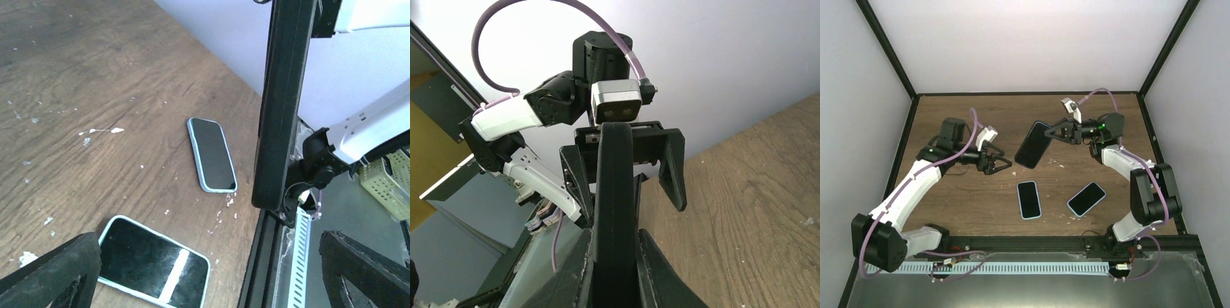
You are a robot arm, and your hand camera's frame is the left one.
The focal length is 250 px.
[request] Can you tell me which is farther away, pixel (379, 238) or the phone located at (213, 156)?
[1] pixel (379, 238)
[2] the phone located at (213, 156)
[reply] 1
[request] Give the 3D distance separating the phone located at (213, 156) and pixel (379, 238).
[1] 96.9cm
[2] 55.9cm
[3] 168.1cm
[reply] 2
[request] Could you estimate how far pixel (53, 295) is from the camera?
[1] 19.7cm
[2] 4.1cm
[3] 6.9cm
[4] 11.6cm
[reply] 3
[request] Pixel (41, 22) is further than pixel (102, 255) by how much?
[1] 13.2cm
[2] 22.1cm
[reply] 1
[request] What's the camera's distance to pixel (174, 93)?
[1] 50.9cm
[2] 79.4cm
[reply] 1
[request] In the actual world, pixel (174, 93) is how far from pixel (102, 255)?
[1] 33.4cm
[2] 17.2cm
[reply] 1
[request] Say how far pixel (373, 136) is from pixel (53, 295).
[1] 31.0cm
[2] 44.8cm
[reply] 2
